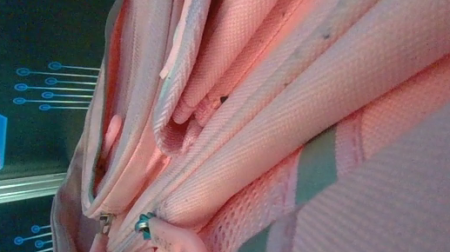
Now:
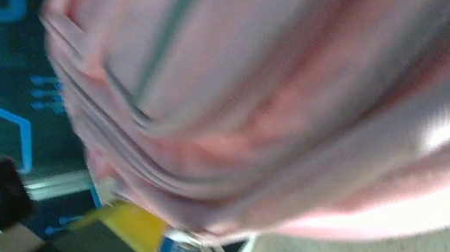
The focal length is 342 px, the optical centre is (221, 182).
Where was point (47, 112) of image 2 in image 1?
[30, 108]
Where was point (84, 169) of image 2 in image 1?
[65, 170]
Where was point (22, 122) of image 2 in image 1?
out of view
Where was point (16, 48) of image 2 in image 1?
out of view
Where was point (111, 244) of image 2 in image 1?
out of view
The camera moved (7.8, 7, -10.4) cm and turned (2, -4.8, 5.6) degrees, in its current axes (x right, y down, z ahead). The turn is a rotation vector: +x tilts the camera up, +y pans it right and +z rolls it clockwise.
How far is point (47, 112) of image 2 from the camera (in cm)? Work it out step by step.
Same point in image 1: (30, 108)
Lens distortion: small
Corrected for the turn = (30, 108) rotated by (-2, 4.8, -5.6) degrees = (62, 140)
Shift in y = 140 - 112 = 28 px
Pixels from centre = 140 - 182 = -42 px
Depth = (focal length · move down - pixels from centre · move ahead) / shift = (342 · 7 - (-42) · (-10.4)) / 28 = (2394 - 436.8) / 28 = 1957.2 / 28 = 69.9 cm
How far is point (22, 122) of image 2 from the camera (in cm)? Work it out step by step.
Same point in image 1: out of view, so can't triangulate
Estimated depth ≈ 68.8 cm
